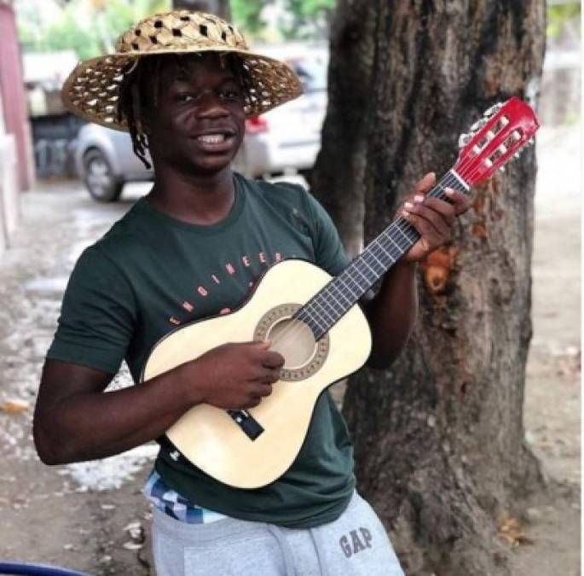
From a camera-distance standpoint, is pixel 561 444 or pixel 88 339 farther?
pixel 561 444

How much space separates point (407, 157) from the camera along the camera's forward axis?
11.0 feet

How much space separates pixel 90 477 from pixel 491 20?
2.69 meters

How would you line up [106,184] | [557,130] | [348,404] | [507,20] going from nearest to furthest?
[507,20]
[348,404]
[106,184]
[557,130]

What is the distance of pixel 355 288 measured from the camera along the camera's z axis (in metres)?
2.04

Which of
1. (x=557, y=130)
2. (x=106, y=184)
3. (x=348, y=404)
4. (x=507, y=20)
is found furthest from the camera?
(x=557, y=130)

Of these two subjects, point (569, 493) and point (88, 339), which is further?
point (569, 493)

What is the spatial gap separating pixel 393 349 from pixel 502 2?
1.51 meters

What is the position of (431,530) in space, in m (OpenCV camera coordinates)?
(0.50, 0.87, 3.52)

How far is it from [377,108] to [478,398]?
3.62ft

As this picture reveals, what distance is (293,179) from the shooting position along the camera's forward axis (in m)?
13.1

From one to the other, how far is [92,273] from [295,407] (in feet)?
1.60

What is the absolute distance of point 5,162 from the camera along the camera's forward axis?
10594 mm

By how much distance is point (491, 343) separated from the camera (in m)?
3.51

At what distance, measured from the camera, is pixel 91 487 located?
14.4 ft

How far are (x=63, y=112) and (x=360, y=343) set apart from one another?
17.8 metres

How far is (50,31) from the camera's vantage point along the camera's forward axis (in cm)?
3312

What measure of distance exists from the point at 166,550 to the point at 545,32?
226 cm

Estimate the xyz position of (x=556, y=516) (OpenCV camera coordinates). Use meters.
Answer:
(1.06, 0.92, 3.93)

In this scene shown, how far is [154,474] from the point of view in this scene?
6.83 feet

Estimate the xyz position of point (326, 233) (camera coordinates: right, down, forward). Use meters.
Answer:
(0.08, -0.12, 2.19)

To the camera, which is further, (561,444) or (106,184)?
(106,184)

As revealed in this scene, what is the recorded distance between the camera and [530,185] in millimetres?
3496
